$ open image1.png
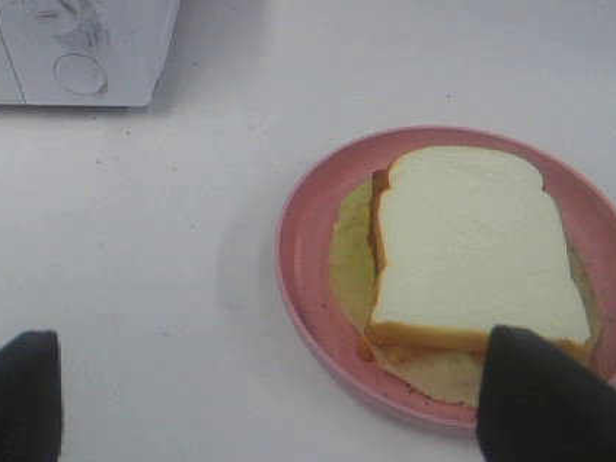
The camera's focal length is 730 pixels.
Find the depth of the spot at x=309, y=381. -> Around 406 millimetres
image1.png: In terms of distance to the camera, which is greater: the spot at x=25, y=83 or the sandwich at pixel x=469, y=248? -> The spot at x=25, y=83
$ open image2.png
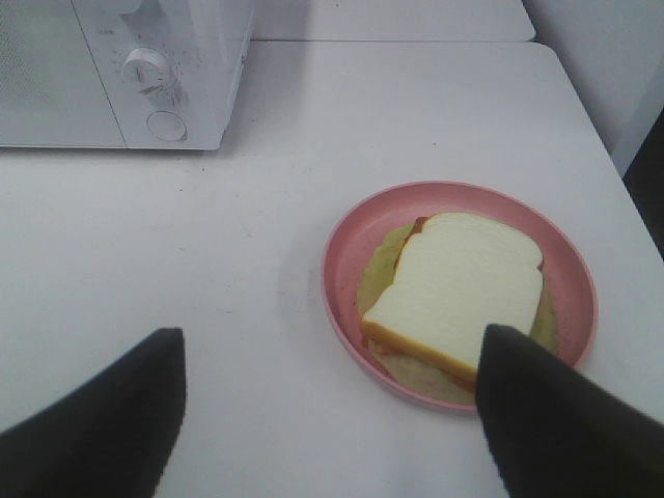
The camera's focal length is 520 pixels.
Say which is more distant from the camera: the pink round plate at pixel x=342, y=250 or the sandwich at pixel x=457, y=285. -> The pink round plate
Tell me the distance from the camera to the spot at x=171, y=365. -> Around 108 millimetres
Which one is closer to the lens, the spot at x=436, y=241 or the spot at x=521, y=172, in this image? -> The spot at x=436, y=241
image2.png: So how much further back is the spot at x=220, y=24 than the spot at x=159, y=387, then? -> Around 409 millimetres
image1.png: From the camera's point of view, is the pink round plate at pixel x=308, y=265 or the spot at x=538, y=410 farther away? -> The pink round plate at pixel x=308, y=265
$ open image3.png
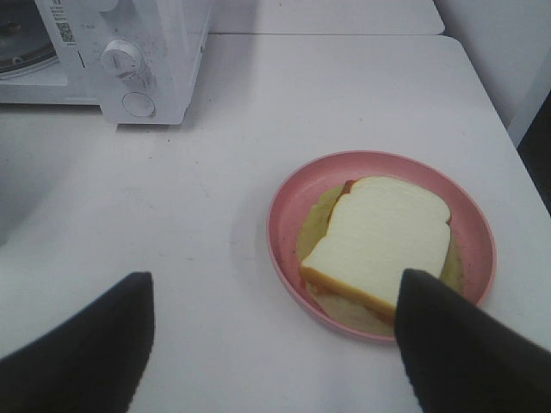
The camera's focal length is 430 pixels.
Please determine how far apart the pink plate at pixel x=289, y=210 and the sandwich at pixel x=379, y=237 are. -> Around 102 millimetres
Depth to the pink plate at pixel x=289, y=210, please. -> Around 437 millimetres
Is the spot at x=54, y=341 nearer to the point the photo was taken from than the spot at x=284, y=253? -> Yes
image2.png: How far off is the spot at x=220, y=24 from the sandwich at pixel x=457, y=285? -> Around 342 millimetres
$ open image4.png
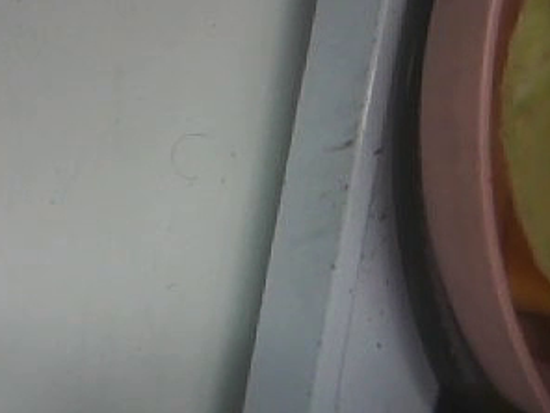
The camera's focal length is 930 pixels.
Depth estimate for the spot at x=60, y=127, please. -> Around 245 millimetres
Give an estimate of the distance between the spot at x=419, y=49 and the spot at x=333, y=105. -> Around 26 millimetres
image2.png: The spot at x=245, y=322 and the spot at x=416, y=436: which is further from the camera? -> The spot at x=245, y=322
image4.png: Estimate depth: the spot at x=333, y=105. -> Around 253 millimetres
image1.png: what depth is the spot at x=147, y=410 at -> Around 395 millimetres
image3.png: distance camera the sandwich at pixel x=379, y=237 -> Around 370 millimetres
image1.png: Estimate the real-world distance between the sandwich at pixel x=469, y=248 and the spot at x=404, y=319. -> Around 60 millimetres
